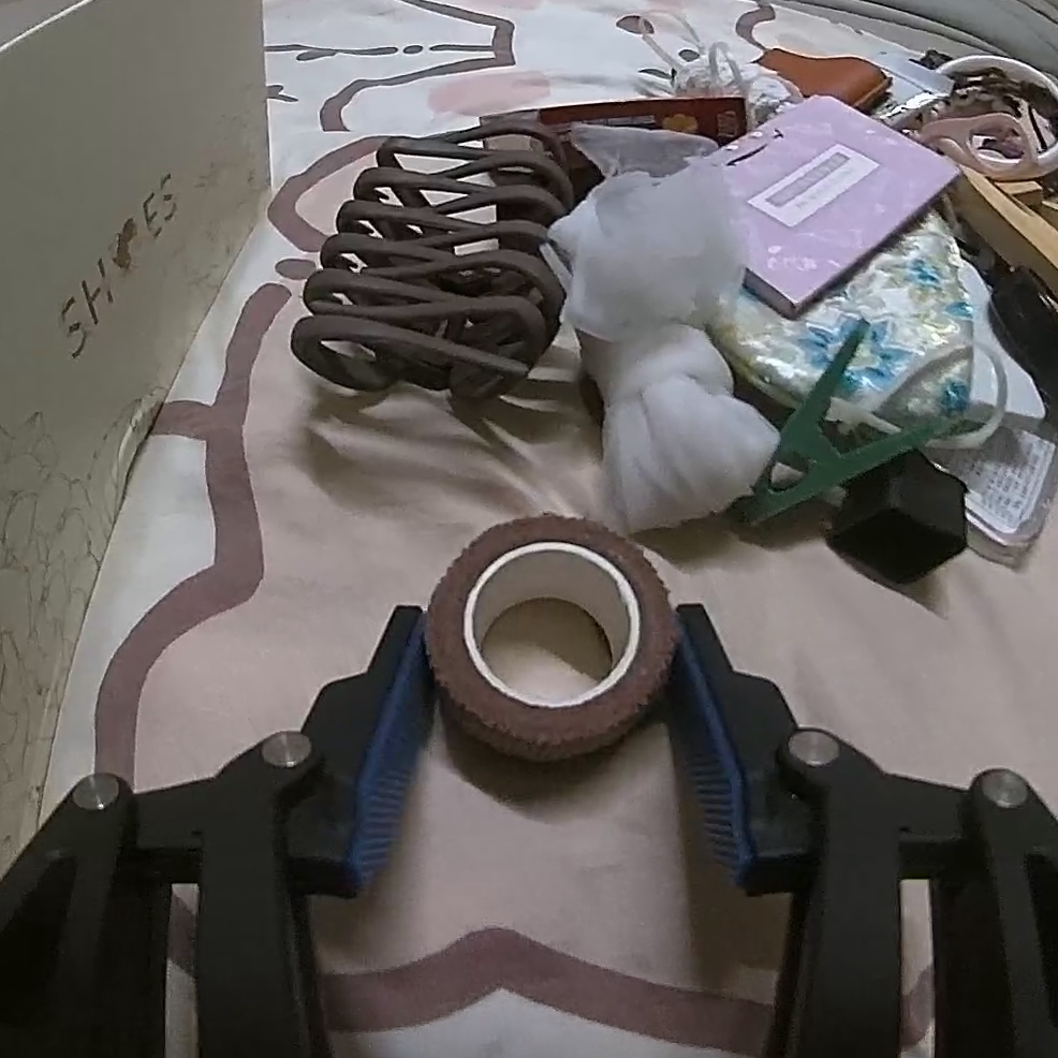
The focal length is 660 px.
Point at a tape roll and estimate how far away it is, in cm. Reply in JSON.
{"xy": [546, 556], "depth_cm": 11.6}
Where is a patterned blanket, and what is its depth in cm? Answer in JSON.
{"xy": [552, 943], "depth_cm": 9.1}
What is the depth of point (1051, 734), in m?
0.109
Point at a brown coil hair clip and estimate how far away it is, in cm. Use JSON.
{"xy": [432, 290], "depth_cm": 14.1}
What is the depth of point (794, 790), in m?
0.071
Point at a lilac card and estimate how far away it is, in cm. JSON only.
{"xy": [826, 184], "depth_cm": 18.1}
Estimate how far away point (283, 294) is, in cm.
18.8
